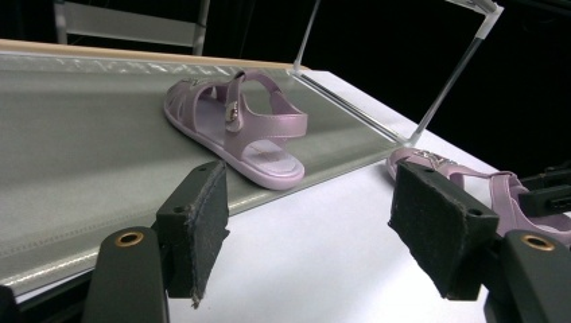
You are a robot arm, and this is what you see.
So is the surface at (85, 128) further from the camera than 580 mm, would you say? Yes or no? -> no
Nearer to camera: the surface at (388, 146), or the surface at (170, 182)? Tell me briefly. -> The surface at (170, 182) is in front.
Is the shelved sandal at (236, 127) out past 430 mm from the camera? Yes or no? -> no
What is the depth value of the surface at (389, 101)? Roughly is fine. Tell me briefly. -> Approximately 1295 mm.
